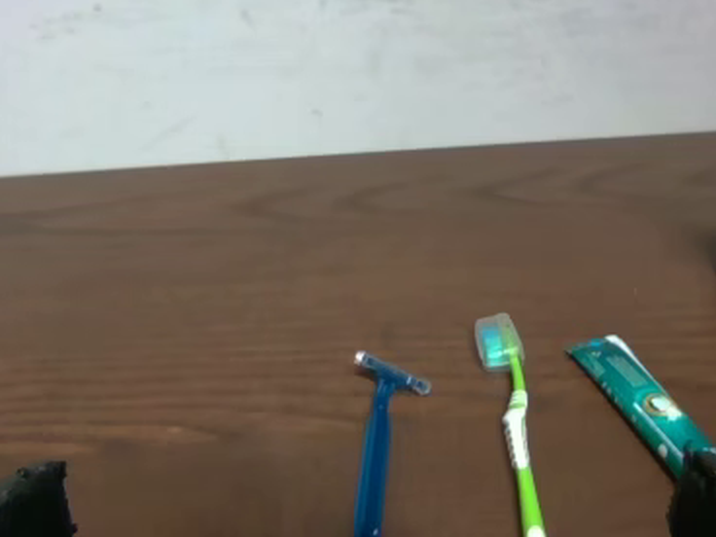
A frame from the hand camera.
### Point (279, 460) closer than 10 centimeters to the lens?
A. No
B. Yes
A.

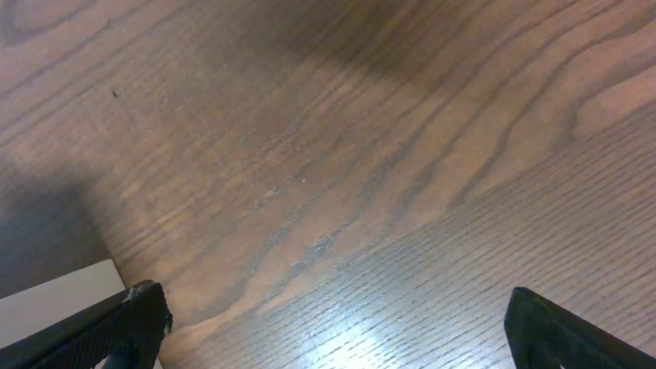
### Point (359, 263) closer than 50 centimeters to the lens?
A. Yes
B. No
A.

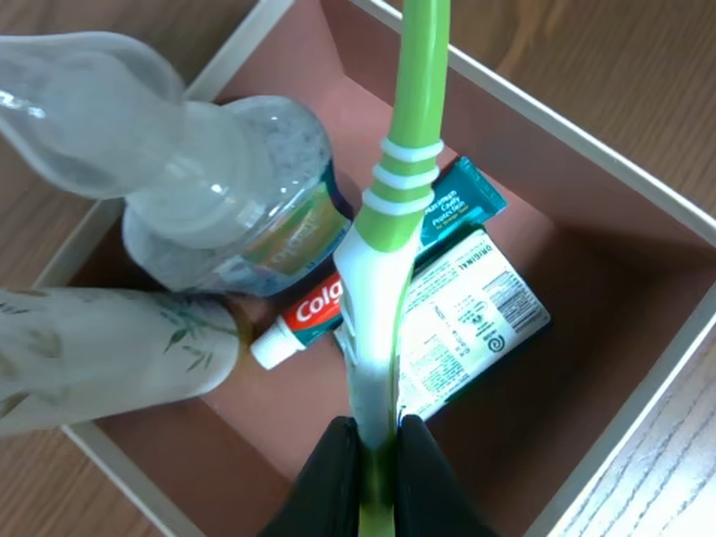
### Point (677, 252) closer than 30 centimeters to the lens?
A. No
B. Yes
B.

